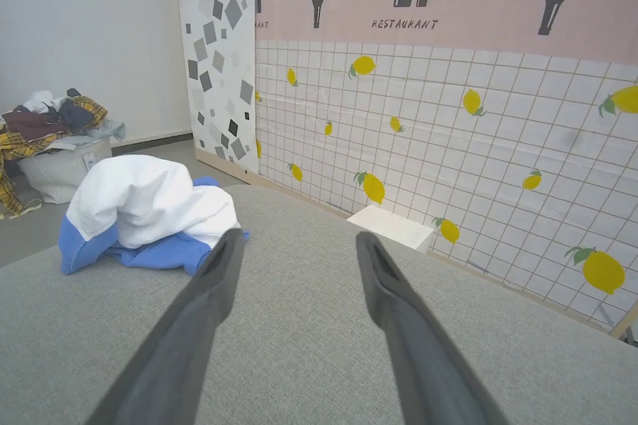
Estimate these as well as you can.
### For my lab report, what is the width of the garment at pixel 150,219? (in metres) Roughly is fine. Use a full sentence.
For the garment at pixel 150,219, the width is 0.13 m.

### How much does the garment at pixel 150,219 measure along its longest side? (in metres) Roughly is fine. Use a full sentence.
The estimate for the length of the garment at pixel 150,219 is 0.20 m.

### Pick the nearer of the lemon-print grid and the garment at pixel 150,219. Use a full sentence.
Of the two, the lemon-print grid and the garment at pixel 150,219, the one nearest the camera is the garment.

